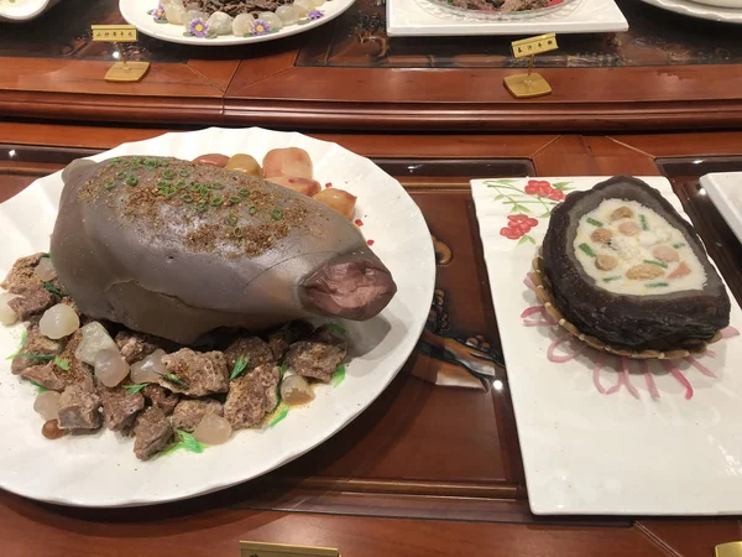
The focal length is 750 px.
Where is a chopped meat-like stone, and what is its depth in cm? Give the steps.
Position in the image: (196, 373)
Endpoints: (167, 370), (228, 375)
Apparent span = √((228 − 167)² + (375 − 370)²) = 61 px
Real span ≈ 5.1 cm
Depth = focal length × real span / apparent span = 750 × 5.1 / 61 = 62.7 cm
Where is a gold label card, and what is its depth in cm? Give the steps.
Position in the image: (534, 45)
Endpoints: (513, 50), (555, 41)
Apparent span = √((555 − 513)² + (50 − 41)²) = 43 px
Real span ≈ 5.3 cm
Depth = focal length × real span / apparent span = 750 × 5.3 / 43 = 92.4 cm
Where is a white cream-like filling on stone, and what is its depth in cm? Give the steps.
Position in the image: (636, 251)
Endpoints: (578, 228), (705, 280)
Apparent span = √((705 − 578)² + (280 − 228)²) = 137 px
Real span ≈ 12.4 cm
Depth = focal length × real span / apparent span = 750 × 12.4 / 137 = 67.9 cm
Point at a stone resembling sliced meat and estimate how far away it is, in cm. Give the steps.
Position in the image: (207, 251)
Endpoints: (56, 227), (392, 281)
Apparent span = √((392 − 56)² + (281 − 227)²) = 340 px
Real span ≈ 29.1 cm
Depth = focal length × real span / apparent span = 750 × 29.1 / 340 = 64.2 cm
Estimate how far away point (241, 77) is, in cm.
102.4
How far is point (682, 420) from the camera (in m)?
0.64
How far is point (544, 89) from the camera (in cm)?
95.9
